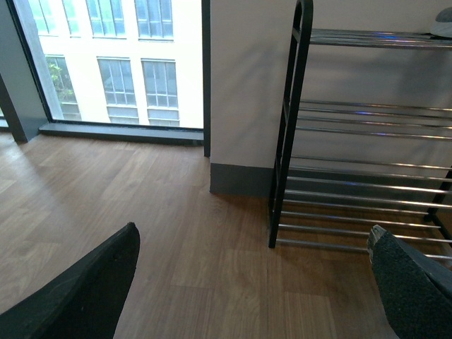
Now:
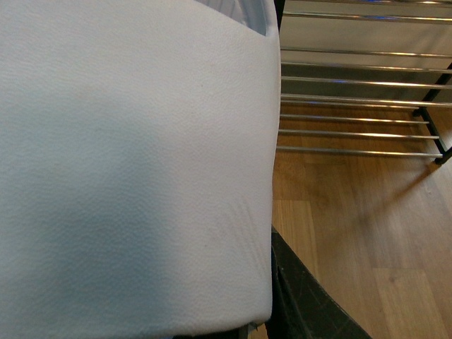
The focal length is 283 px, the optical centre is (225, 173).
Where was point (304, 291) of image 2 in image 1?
on the gripper
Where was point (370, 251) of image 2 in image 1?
out of view
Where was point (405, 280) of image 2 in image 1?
out of view
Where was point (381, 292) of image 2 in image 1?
out of view
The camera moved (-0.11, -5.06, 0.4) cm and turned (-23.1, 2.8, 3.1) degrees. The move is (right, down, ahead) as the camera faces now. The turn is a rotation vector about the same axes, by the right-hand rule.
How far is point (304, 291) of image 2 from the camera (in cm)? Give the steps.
In image 1: it moves with the camera, so can't triangulate
Estimated depth ≈ 6.5 cm
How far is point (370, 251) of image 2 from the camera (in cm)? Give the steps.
In image 1: out of view, so can't triangulate
Estimated depth ≈ 54.7 cm
